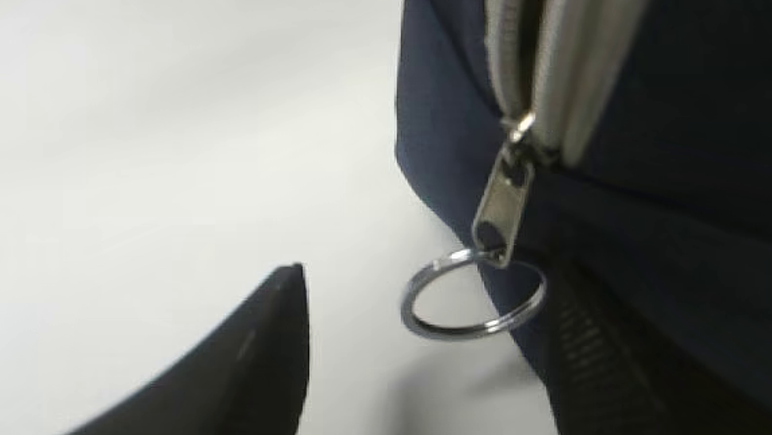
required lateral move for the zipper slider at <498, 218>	Right
